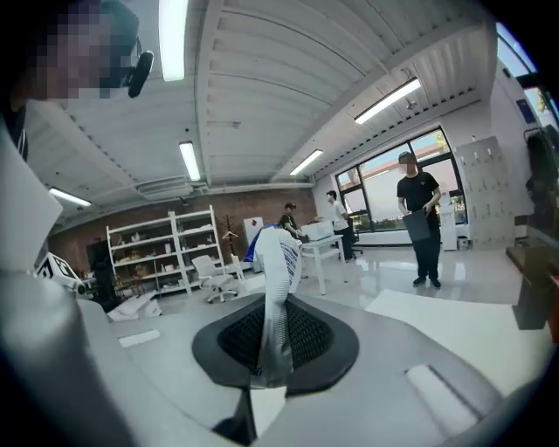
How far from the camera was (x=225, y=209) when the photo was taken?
381.9cm

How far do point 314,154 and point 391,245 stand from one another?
3.056 metres

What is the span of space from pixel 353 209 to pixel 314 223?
2948 millimetres

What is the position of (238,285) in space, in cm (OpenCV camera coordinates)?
(-94.0, 131.5, 285.0)

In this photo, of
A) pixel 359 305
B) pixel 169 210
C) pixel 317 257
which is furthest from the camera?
pixel 169 210

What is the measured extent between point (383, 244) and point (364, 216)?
1043mm

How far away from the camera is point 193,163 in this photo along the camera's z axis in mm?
1945

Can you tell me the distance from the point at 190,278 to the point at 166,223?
5.198ft

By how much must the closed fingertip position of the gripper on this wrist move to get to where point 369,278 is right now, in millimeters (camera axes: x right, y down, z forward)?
(1463, 758, 1731)

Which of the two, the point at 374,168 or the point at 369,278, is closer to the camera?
the point at 369,278

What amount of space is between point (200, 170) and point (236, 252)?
2.471 metres

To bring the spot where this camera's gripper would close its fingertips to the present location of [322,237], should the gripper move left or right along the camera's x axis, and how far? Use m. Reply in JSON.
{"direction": "right", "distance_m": 0.663}

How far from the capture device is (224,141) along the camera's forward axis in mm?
2119

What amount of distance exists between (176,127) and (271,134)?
5.377ft

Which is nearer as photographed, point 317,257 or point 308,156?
point 317,257

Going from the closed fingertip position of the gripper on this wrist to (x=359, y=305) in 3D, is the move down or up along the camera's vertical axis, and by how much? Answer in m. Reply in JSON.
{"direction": "down", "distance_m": 0.856}

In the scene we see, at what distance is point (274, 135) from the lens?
228.1cm

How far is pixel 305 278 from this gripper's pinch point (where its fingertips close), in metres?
2.634

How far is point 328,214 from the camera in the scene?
4615 millimetres

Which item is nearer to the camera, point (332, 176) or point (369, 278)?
point (369, 278)

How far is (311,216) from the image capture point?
5.080 meters

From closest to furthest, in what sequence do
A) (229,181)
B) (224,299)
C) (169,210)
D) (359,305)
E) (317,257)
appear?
(359,305)
(317,257)
(224,299)
(169,210)
(229,181)

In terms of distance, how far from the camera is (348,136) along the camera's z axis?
254.6cm

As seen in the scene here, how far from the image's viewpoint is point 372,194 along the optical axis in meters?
3.331

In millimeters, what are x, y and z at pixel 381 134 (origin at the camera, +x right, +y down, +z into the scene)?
(2497, -2319, 2353)

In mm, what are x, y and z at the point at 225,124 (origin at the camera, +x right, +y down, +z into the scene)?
(-864, -1673, 1716)

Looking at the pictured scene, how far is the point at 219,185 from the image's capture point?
12.365ft
